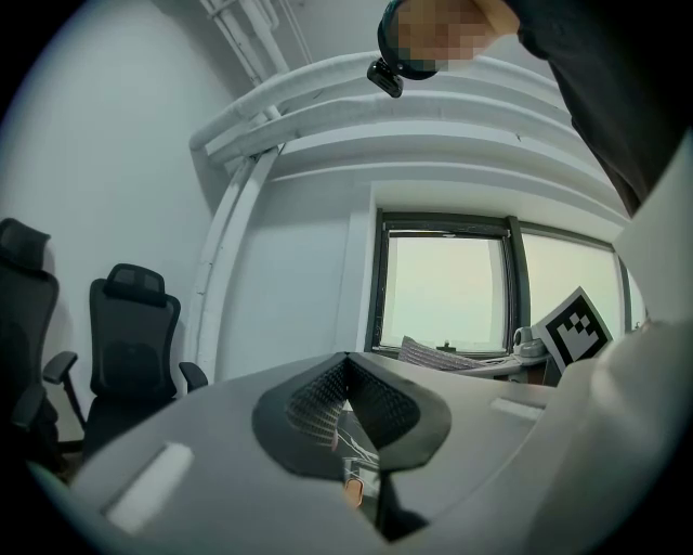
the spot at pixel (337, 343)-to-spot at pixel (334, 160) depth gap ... 31 cm
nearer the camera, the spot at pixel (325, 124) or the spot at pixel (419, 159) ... the spot at pixel (325, 124)
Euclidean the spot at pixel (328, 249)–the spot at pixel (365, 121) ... 66 cm
